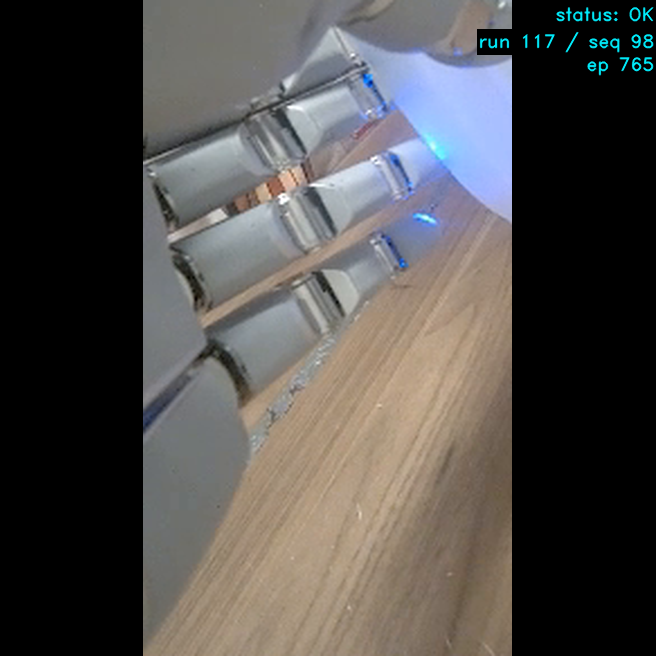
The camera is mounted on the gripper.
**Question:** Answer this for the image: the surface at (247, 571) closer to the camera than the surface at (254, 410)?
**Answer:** yes

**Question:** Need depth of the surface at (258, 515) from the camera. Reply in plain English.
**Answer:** In camera coordinates, the surface at (258, 515) has a depth of 0.331 m.

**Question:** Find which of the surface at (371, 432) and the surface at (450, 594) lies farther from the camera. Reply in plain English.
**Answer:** When the surface at (371, 432) and the surface at (450, 594) are compared by camera distance, the farther is the surface at (371, 432).

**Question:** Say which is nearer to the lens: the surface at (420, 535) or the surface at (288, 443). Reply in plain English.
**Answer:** Weighing the surface at (420, 535) against the surface at (288, 443) for camera distance, the nearer is the surface at (420, 535).

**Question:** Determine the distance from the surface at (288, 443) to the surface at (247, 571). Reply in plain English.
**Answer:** The surface at (247, 571) lies at a distance from the surface at (288, 443) of about 0.078 m.

